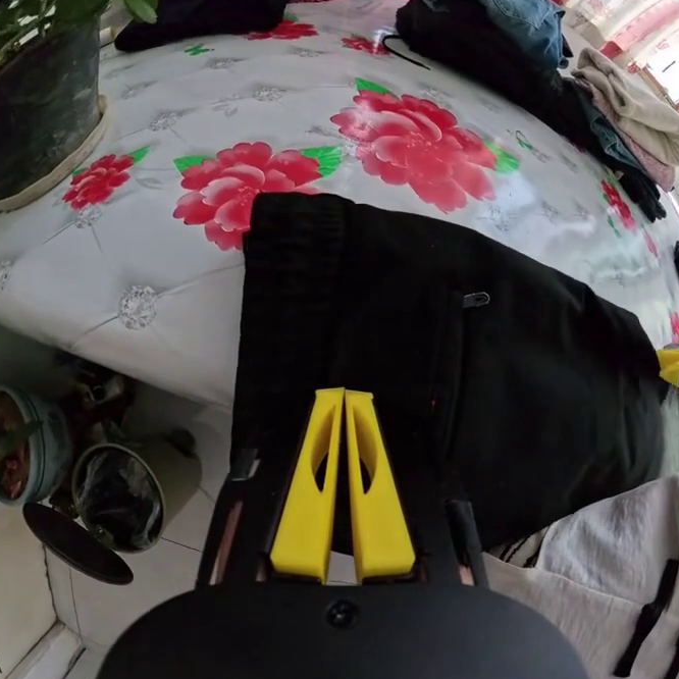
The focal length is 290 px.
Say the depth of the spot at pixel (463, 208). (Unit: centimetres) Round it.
25 centimetres

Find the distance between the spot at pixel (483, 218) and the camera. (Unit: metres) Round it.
0.25 metres

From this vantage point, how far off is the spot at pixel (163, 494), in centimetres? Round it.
47 centimetres

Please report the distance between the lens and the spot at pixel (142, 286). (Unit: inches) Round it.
7 inches

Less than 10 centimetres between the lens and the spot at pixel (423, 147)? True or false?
false

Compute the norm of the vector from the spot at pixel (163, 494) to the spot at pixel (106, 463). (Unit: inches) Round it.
8 inches

